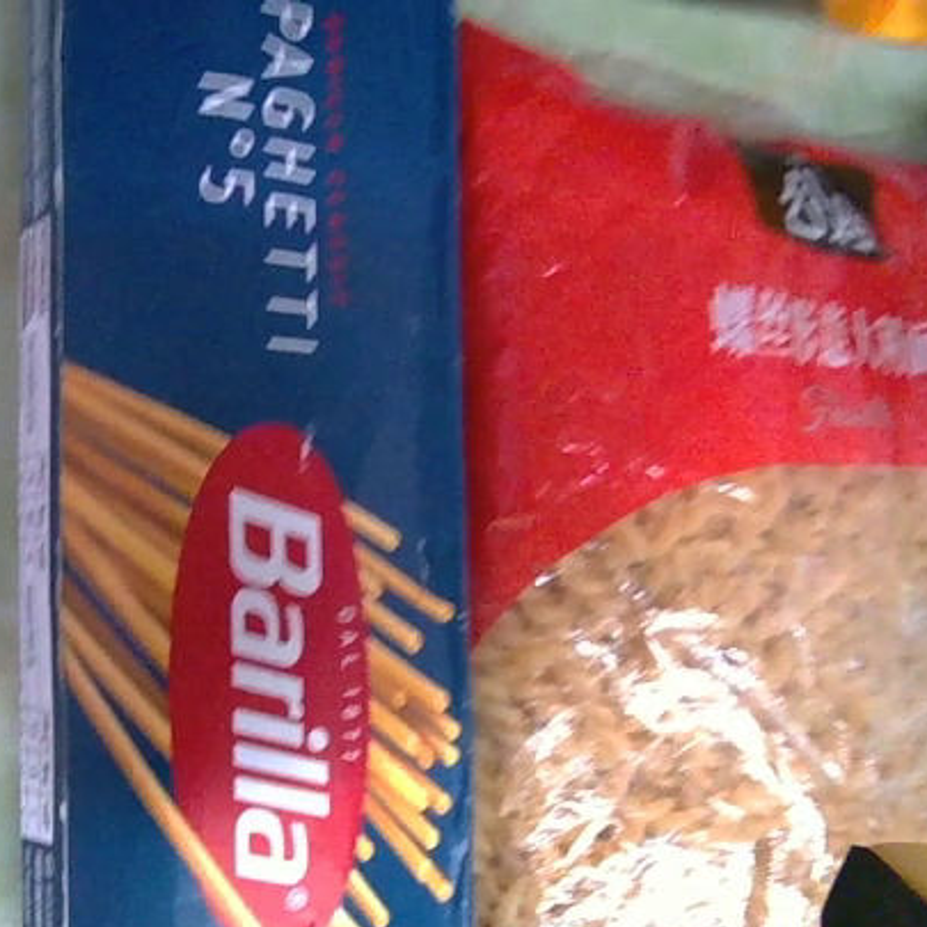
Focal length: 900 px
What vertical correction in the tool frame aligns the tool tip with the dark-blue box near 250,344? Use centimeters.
up: 3.0 cm
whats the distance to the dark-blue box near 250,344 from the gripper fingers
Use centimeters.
8.3 cm
